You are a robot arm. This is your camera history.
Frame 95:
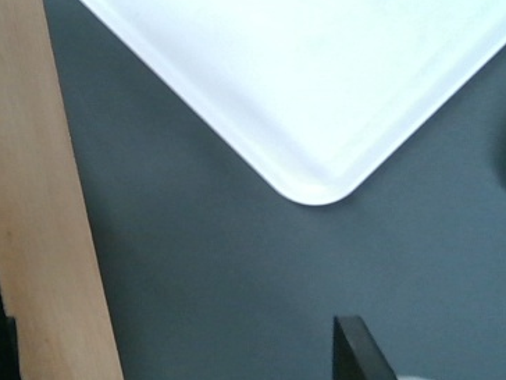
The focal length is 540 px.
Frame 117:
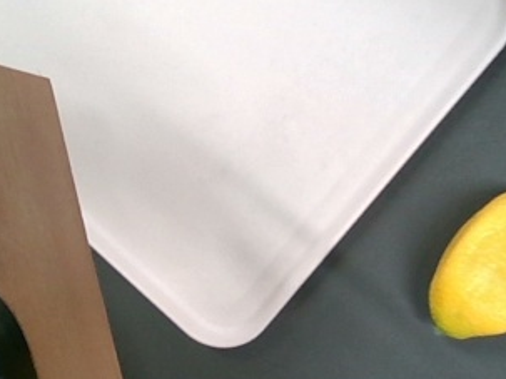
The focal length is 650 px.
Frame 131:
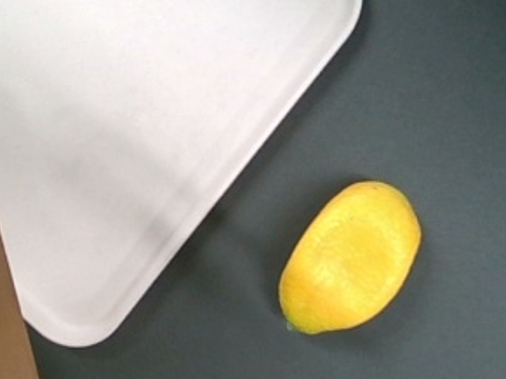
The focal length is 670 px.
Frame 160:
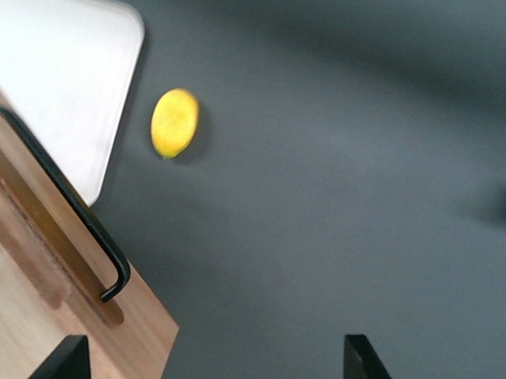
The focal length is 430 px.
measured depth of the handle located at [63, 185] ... 23.5 cm
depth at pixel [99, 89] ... 55.9 cm
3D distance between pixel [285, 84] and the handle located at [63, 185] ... 38.8 cm
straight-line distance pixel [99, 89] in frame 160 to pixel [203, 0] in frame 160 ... 17.7 cm
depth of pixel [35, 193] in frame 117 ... 21.3 cm
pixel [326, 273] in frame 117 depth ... 37.4 cm
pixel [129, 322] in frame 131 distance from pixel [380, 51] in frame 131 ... 20.5 cm
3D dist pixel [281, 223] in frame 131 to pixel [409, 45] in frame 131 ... 11.4 cm
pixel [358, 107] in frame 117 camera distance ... 36.3 cm
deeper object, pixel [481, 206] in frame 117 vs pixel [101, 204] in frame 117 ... pixel [101, 204] in frame 117
